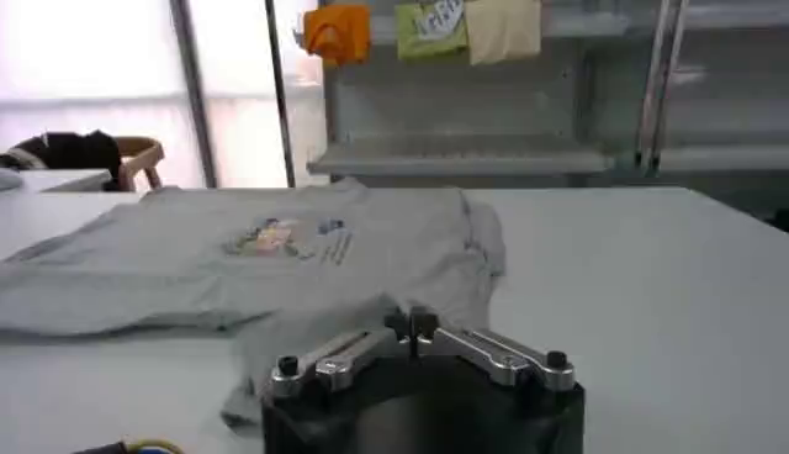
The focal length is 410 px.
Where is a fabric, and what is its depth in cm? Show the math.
Location: (502, 21)
Opposite edges: (469, 32), (540, 32)
Apparent span = 540 - 469 = 71 px
Actual span ≈ 18.5 cm
Distance = focal length · actual span / apparent span = 410 · 18.5 / 71 = 106.8 cm
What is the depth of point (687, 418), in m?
0.23
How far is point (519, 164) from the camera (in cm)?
116.9
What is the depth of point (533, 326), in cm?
32.0
